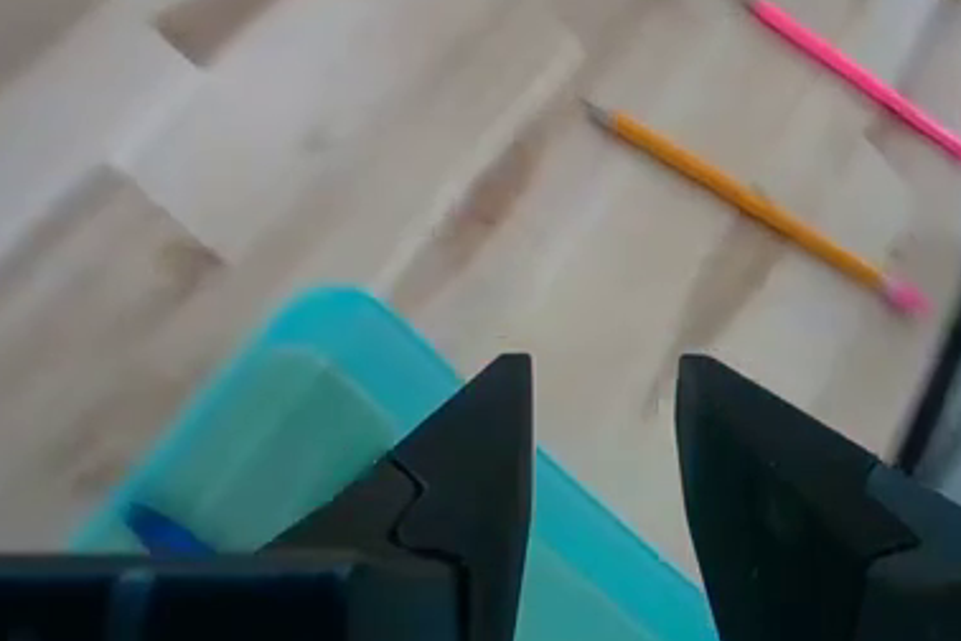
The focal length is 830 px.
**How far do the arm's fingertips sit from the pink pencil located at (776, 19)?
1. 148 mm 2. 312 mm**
2.

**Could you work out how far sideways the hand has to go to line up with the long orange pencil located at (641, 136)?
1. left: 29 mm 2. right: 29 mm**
2.

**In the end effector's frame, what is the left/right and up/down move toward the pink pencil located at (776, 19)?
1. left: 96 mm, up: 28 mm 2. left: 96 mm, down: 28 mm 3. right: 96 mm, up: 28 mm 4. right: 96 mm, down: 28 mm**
3.

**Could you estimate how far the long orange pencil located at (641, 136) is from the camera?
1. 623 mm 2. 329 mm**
2.

